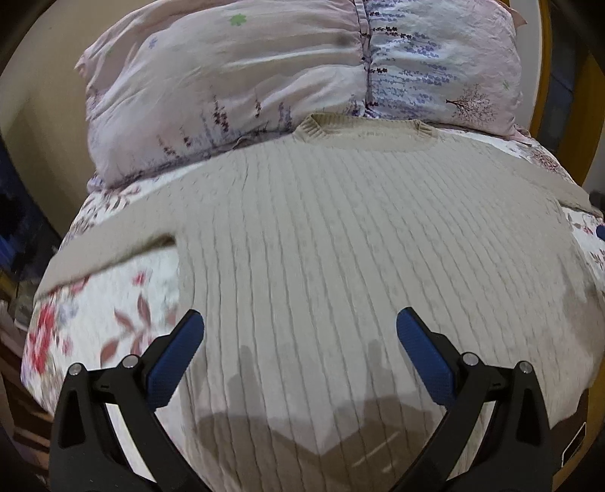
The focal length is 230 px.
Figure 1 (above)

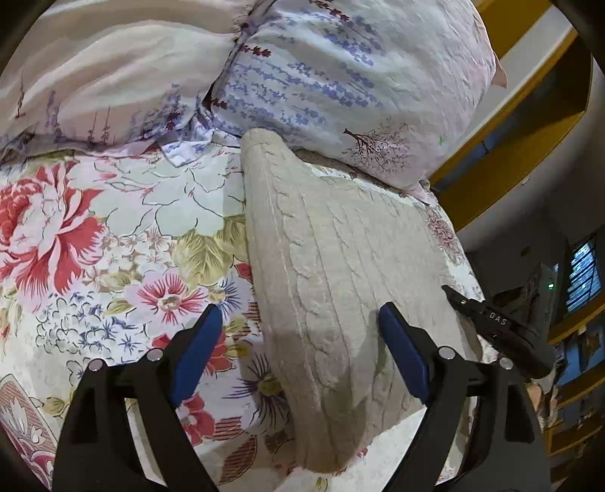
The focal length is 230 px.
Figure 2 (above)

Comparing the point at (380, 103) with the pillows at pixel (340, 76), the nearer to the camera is the pillows at pixel (340, 76).
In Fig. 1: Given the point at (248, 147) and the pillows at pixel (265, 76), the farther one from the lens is the point at (248, 147).
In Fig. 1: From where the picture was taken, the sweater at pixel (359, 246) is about 185 mm away.
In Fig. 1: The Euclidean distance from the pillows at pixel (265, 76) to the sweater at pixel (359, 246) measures 269 mm.
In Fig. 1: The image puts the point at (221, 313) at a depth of 159 mm.
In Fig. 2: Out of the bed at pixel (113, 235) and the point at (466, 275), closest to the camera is the bed at pixel (113, 235).
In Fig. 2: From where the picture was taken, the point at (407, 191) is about 416 mm away.
